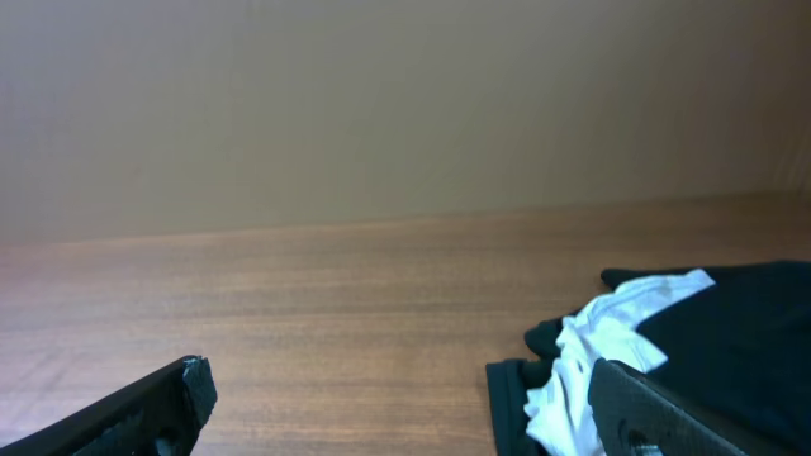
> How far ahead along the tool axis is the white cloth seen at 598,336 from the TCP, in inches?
7.9 inches
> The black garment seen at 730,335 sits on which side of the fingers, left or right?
Right
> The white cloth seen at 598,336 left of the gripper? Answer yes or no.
No
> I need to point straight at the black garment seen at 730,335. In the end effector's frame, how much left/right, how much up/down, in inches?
Right: 10.0 inches, down: 5.4 inches
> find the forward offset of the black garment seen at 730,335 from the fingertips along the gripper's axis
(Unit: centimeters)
18.2 centimeters
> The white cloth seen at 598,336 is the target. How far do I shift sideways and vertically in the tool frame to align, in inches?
Right: 6.4 inches, down: 6.0 inches
